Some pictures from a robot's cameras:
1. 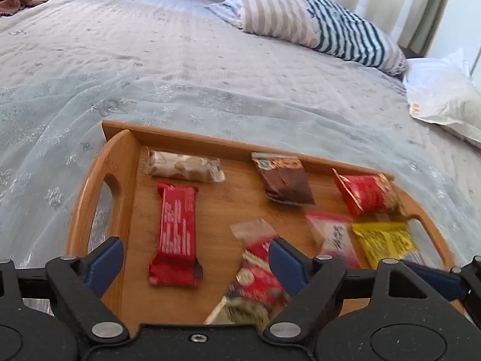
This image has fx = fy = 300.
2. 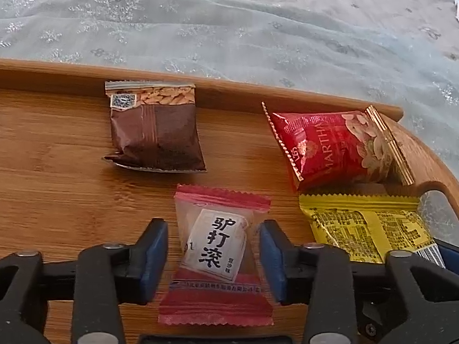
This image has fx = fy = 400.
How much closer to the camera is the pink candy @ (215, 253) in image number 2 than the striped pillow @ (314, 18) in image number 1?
85.8 cm.

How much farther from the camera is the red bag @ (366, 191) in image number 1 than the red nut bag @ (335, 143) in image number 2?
7.5 cm.

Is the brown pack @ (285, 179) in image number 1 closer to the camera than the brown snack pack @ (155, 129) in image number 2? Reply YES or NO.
NO.

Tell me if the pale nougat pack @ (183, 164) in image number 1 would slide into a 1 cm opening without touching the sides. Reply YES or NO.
NO.

